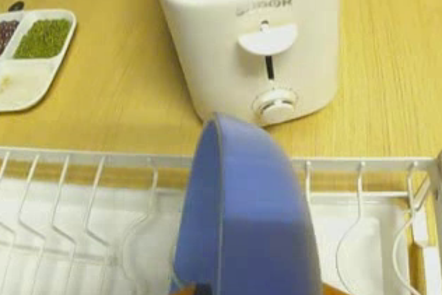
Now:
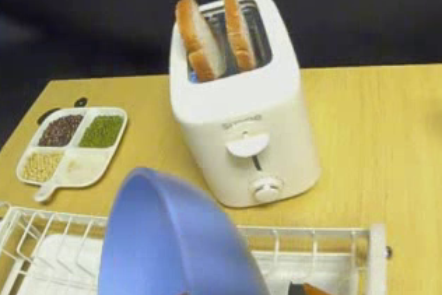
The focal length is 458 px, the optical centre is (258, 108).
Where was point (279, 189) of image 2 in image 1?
[292, 105]
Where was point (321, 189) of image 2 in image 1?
[336, 107]
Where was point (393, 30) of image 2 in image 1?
out of view
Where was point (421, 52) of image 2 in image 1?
out of view
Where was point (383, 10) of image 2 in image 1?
out of view
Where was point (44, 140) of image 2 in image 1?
out of view
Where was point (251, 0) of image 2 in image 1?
out of view
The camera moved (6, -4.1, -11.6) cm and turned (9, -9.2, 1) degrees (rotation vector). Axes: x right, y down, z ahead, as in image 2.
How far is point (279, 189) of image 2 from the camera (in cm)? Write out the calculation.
Match in image 1: (292, 105)
Lens distortion: too large to triangulate
Depth by eye ≈ 45.1 cm
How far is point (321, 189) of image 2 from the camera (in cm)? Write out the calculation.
Match in image 1: (336, 107)
Lens distortion: too large to triangulate
Depth by eye ≈ 49.1 cm
